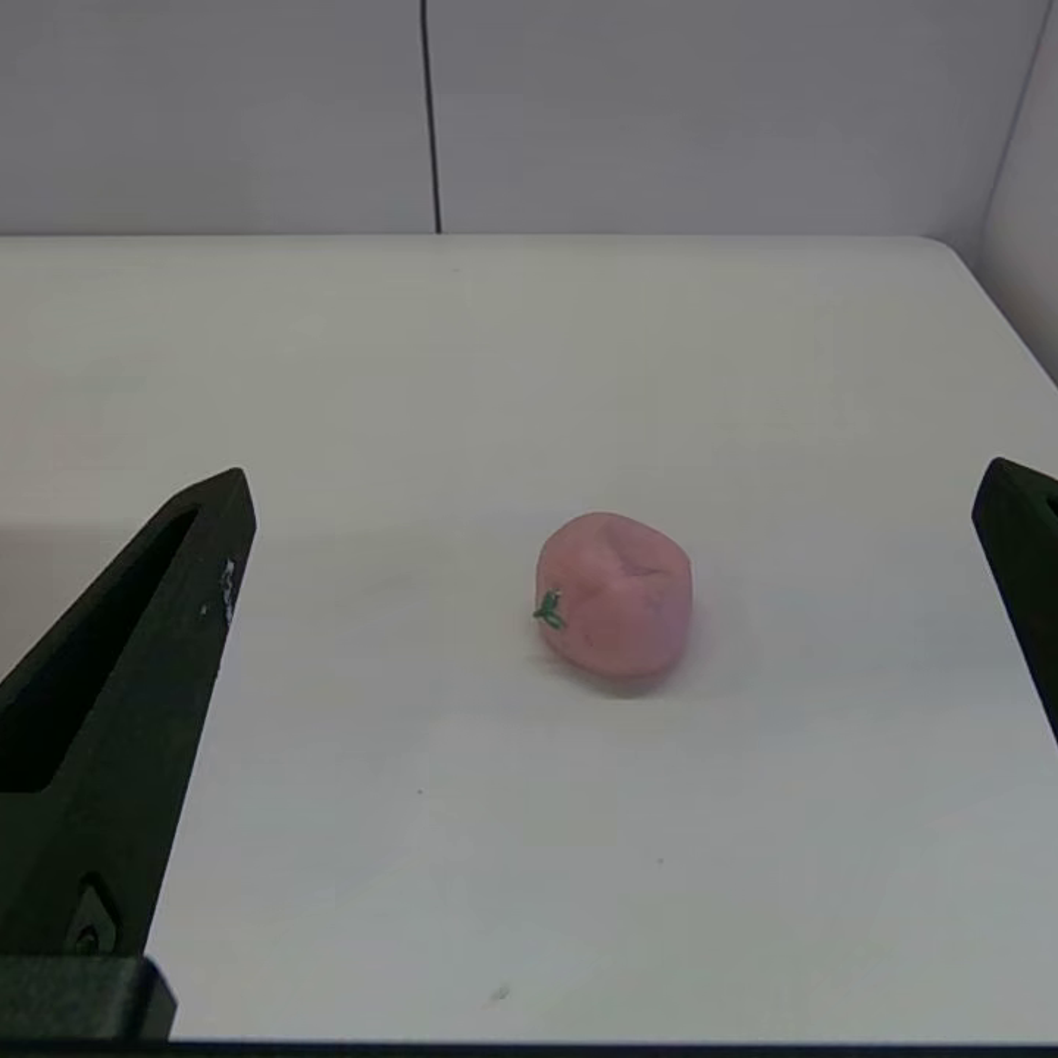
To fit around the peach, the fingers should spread 2.0 in.
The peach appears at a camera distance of 12.1 in.
